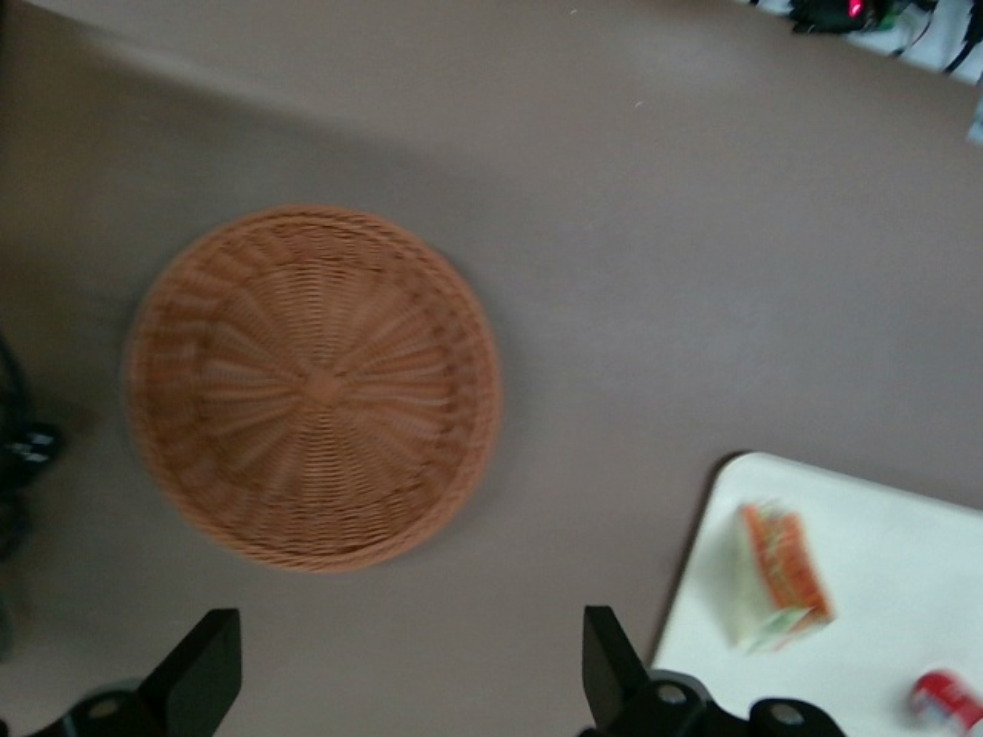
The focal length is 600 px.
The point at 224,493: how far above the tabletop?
Its height is 1.1 inches.
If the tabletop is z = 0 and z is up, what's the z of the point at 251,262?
Its height is 1.0 inches.
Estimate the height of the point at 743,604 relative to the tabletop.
It's 0.6 inches up.
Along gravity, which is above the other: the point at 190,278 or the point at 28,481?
The point at 190,278 is higher.
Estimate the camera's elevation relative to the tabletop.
It's 20.5 inches up.
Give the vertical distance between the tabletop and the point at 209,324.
Its height is 0.7 inches.
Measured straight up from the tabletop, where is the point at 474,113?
It's 0.0 inches up.
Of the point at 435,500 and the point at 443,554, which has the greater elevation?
It's the point at 435,500.
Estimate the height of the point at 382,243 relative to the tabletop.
It's 2.0 inches up.
